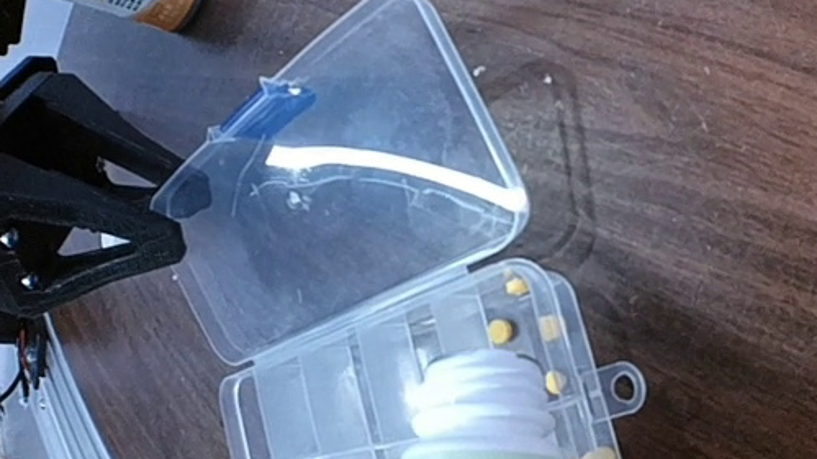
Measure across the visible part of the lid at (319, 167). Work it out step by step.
Real span ~ 6.7 cm
Edges: (274, 77), (387, 303)
Apparent span = sqrt((387 - 274)**2 + (303 - 77)**2) = 253 px
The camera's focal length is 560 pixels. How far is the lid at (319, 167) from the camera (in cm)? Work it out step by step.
Depth = focal length * real span / apparent span = 560 * 6.7 / 253 = 14.8 cm
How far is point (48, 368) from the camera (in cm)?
40.2
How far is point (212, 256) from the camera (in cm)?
17.4
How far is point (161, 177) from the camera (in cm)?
17.3
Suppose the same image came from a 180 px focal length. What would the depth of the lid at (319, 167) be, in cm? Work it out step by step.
Depth = focal length * real span / apparent span = 180 * 6.7 / 253 = 4.8 cm
